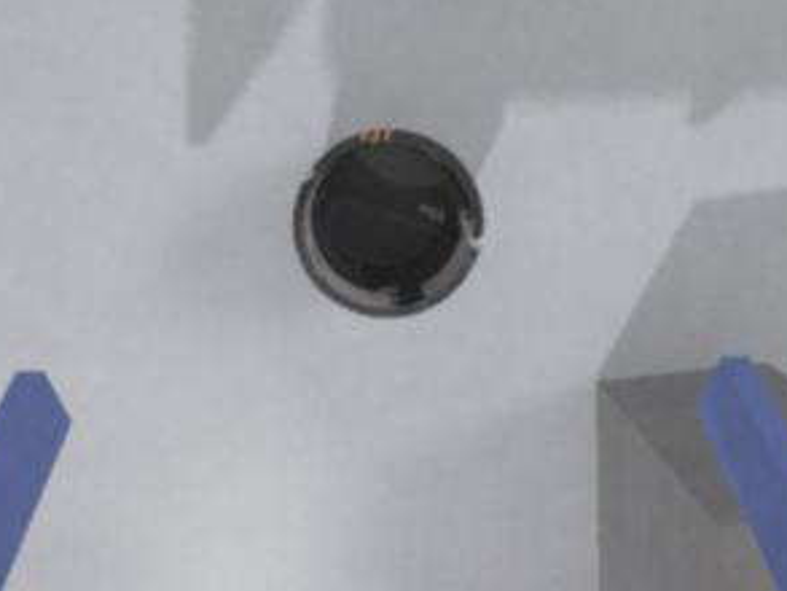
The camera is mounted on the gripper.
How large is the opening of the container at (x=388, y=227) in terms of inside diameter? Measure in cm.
approximately 3 cm
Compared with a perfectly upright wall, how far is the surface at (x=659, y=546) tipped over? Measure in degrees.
approximately 0 deg
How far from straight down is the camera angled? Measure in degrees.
approximately 17 deg
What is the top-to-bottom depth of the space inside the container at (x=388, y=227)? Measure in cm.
approximately 3 cm
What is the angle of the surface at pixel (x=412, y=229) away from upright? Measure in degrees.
approximately 90 deg
